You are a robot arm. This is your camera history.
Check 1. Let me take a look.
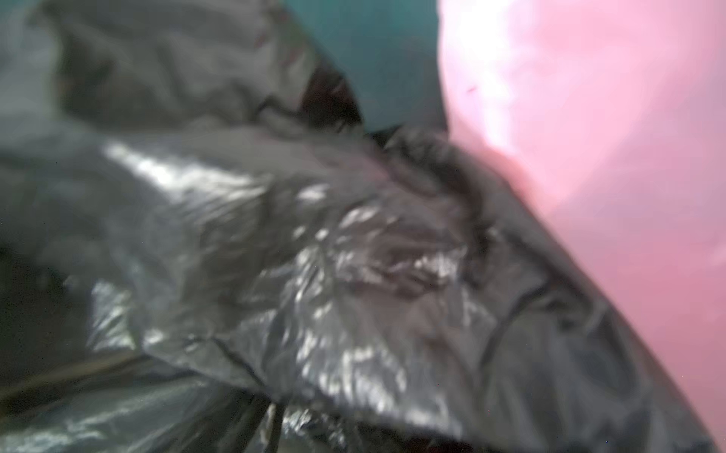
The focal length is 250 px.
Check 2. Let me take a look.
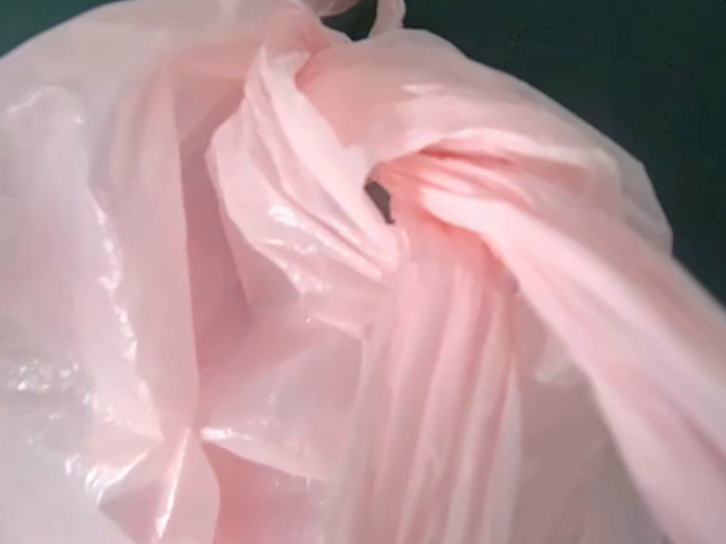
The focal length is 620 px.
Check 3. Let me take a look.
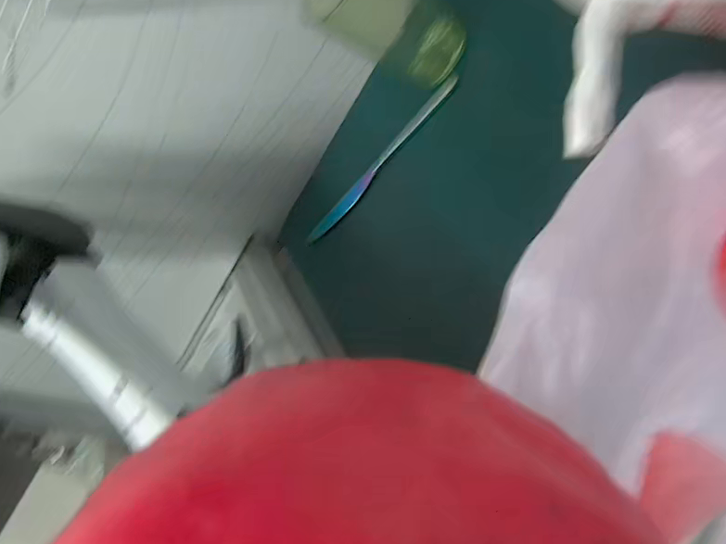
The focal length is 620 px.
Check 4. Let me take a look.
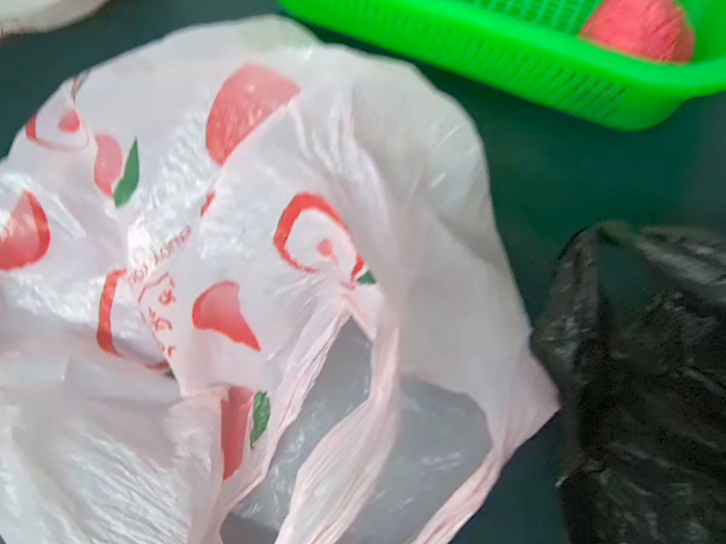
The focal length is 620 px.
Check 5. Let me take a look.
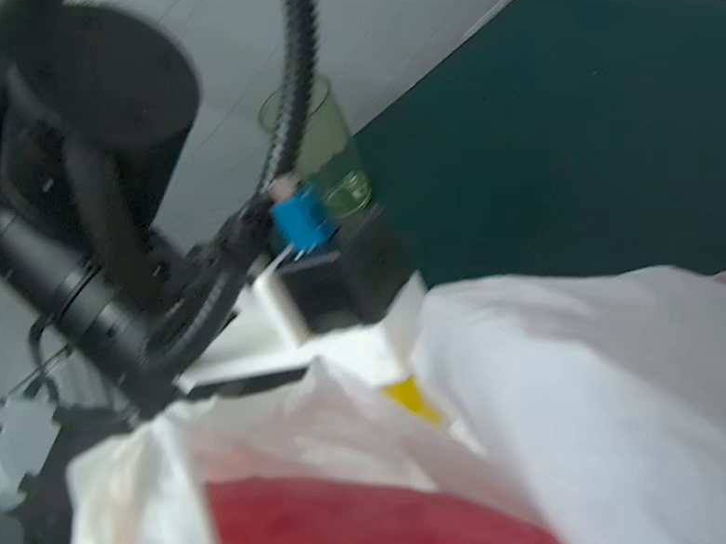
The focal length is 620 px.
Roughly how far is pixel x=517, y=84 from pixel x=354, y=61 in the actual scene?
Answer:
That's roughly 20.7cm.
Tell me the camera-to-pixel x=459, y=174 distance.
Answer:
Roughly 67.7cm from the viewpoint.
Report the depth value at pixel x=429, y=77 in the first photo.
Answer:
Pixel x=429, y=77 in the first photo sits about 14.8cm away.
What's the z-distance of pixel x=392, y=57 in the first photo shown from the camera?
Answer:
Somewhere near 15.0cm.
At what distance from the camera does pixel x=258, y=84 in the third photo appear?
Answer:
The depth is 66.0cm.
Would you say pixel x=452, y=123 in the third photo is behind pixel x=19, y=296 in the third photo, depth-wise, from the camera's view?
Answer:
Yes.
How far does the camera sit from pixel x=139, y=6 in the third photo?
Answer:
That's 57.1cm.
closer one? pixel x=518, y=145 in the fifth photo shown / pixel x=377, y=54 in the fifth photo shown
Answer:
Closer: pixel x=518, y=145 in the fifth photo shown
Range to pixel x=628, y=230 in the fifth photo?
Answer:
I'd estimate 55.3cm.
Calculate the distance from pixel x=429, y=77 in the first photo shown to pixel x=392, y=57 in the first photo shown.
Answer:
Around 2.5cm.
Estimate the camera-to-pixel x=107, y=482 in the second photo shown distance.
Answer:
Roughly 15.0cm from the viewpoint.
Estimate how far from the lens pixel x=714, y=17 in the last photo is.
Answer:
I'd say 67.7cm.
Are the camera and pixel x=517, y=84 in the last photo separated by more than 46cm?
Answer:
Yes.
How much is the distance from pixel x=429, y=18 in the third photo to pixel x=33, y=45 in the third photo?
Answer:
35.8cm
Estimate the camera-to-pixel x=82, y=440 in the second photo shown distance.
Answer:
Roughly 15.0cm.
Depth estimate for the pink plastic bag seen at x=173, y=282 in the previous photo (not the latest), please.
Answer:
About 28.9cm.
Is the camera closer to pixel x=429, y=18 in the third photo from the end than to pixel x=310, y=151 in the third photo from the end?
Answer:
Yes.
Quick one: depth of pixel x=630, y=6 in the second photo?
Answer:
About 22.2cm.
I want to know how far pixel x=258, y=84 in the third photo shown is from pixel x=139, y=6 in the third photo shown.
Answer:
That's roughly 13.9cm.
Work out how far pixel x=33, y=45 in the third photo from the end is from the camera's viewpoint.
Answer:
55.1cm.
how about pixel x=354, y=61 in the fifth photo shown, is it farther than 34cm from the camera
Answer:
Yes.
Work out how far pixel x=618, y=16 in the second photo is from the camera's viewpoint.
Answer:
Close to 22.3cm.
